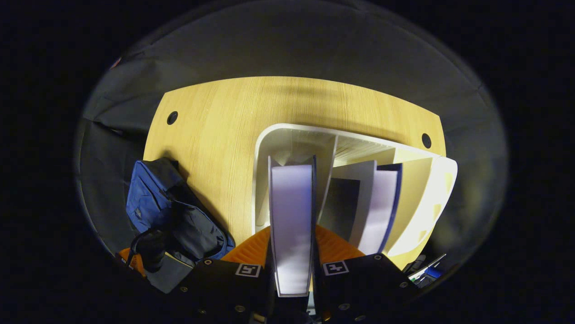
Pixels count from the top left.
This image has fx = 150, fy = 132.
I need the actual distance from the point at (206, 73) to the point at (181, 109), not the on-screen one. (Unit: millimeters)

163 millimeters.

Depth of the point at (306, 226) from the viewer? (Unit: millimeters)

112 millimeters.

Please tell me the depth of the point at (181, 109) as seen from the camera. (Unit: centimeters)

36 centimeters.

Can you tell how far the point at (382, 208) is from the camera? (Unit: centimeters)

10 centimeters.

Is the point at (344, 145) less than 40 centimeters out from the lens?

Yes.

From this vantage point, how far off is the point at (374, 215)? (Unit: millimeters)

99 millimeters.

